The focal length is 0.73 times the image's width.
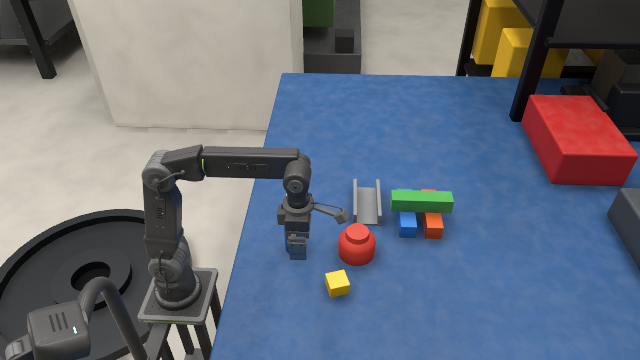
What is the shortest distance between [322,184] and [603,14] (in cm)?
134.9

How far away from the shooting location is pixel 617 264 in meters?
1.38

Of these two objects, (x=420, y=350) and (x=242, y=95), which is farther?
(x=242, y=95)

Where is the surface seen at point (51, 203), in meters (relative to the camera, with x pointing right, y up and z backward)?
(-1.727, -0.151, -3.029)

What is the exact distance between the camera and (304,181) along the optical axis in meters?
0.97

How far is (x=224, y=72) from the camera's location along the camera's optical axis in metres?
3.35

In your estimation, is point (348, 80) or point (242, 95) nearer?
point (348, 80)

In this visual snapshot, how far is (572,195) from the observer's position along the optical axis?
161.7 centimetres

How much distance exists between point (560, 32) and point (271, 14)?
1.86 meters

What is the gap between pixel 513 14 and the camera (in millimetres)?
2597

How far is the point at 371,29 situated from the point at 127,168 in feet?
10.21

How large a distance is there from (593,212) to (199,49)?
8.628ft

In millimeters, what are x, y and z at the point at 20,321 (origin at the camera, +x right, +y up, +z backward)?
(-1491, -705, -2345)

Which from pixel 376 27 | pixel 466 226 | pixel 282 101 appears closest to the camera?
pixel 466 226

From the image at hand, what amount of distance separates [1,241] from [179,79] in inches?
60.11

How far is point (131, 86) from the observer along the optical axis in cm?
346.9

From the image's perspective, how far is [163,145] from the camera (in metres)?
3.52

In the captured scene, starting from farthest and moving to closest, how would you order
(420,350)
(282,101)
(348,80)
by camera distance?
(348,80), (282,101), (420,350)

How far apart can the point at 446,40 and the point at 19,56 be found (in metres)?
4.35

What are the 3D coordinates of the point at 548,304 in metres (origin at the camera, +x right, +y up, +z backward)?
(0.620, -0.338, -1.277)

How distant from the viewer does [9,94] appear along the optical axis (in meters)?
4.12

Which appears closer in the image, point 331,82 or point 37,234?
point 331,82

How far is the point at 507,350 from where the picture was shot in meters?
1.17
